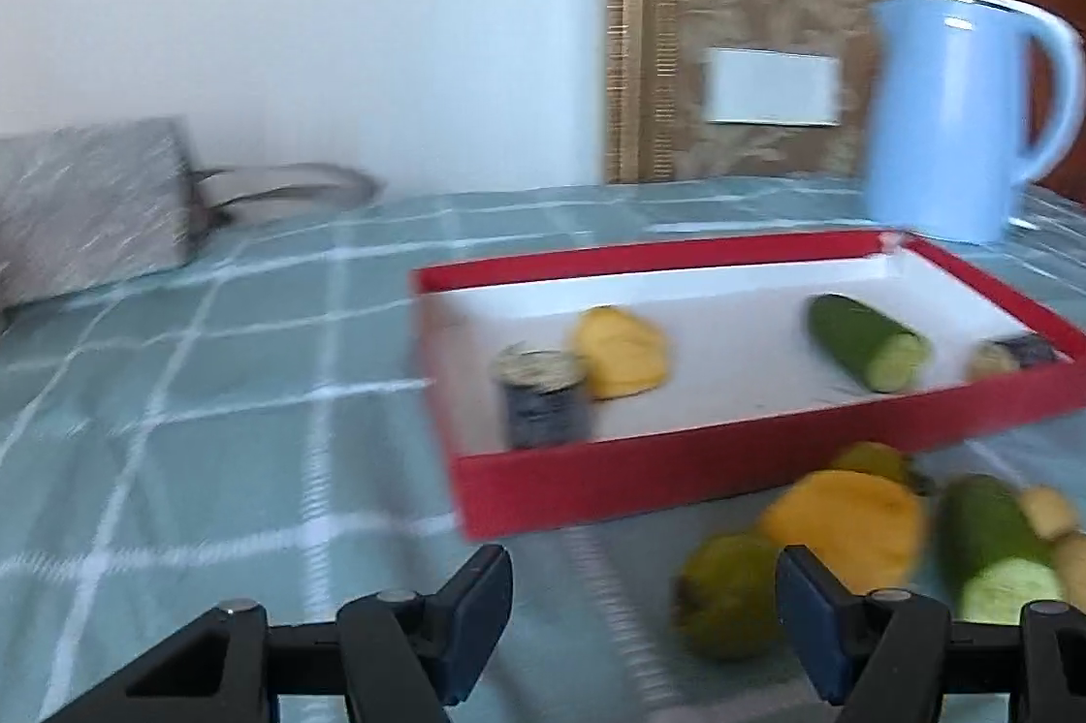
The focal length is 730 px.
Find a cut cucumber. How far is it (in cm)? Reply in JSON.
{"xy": [872, 347], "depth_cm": 32.0}
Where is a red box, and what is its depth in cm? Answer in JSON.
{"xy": [505, 491], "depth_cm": 22.5}
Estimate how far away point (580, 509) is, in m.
0.237
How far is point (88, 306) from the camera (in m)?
0.403
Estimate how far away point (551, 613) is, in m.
0.205
